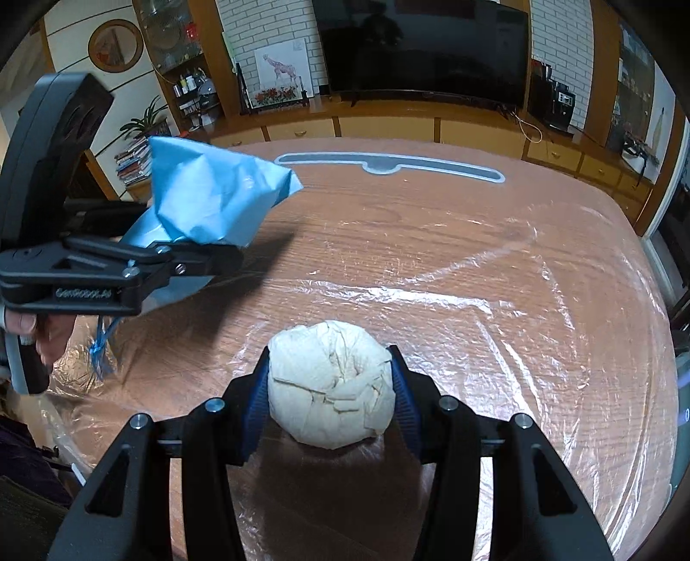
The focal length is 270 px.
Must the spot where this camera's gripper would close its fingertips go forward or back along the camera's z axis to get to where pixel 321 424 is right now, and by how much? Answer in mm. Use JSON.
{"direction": "back", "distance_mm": 32}

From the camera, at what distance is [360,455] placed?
0.116 metres

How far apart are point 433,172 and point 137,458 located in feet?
1.019

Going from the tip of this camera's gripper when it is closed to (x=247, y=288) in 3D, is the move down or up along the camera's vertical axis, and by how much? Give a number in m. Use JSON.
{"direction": "up", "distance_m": 0.041}

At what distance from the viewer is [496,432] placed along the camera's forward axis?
6.7 cm

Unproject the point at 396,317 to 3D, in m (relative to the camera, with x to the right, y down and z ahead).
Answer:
(0.038, 0.014, 0.162)

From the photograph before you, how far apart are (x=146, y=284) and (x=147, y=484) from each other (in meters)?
0.088

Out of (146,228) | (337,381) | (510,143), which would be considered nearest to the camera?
(337,381)

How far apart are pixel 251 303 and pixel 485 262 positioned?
0.574 ft

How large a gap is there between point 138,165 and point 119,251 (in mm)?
1700

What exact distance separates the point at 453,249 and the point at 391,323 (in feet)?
0.267

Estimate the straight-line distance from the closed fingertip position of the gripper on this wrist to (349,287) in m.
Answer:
0.066

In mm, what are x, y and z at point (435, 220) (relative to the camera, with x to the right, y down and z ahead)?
(85, -62, 207)

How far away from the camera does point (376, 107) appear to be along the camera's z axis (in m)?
1.190

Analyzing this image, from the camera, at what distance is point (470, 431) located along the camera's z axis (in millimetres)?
64

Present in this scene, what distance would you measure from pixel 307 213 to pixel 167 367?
176 mm

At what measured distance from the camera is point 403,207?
0.221 m

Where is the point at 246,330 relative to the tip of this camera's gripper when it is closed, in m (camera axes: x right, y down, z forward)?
(-0.060, -0.012, 0.042)

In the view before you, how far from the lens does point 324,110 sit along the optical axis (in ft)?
4.115

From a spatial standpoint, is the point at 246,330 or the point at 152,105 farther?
the point at 152,105

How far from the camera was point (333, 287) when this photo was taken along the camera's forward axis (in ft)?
0.595

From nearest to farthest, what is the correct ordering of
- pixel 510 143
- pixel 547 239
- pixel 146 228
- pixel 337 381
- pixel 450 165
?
pixel 337 381, pixel 146 228, pixel 547 239, pixel 450 165, pixel 510 143

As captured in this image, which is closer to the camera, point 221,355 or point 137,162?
point 221,355

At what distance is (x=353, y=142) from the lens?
0.310 meters

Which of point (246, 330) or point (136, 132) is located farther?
point (136, 132)

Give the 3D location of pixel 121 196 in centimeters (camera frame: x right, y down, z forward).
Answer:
(-143.5, -66.1, 127.2)

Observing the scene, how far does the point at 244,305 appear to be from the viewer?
183 mm
